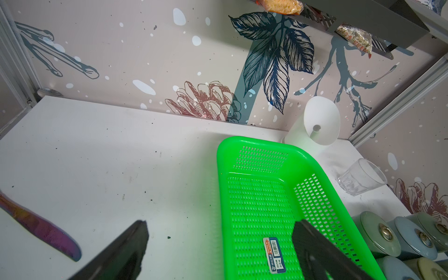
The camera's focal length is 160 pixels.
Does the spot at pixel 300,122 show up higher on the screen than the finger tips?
yes
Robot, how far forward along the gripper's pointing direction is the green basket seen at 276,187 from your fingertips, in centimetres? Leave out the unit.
25.0
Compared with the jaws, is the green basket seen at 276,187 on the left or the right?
right
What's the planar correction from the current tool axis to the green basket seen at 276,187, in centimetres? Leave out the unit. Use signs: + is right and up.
(14.4, -20.9)
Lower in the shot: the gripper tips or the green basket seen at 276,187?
the gripper tips
